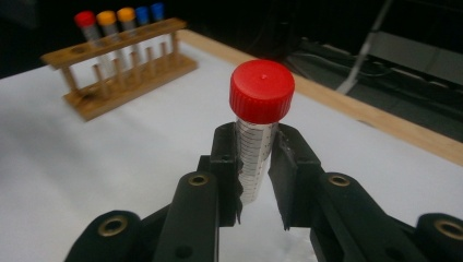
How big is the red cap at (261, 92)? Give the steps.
True size ~ 1.8 cm
Edge pixels: (259, 122), (264, 60)
Apparent size = sqrt((264 - 259)**2 + (122 - 60)**2) = 62 px
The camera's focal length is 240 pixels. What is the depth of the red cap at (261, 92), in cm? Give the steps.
Distance from the camera = focal length * true size / apparent size = 240 * 1.8 / 62 = 7.0 cm
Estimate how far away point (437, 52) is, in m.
1.308
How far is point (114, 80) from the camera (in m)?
0.418
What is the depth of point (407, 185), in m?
0.318
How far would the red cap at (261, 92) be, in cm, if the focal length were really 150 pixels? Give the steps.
Distance from the camera = focal length * true size / apparent size = 150 * 1.8 / 62 = 4.4 cm
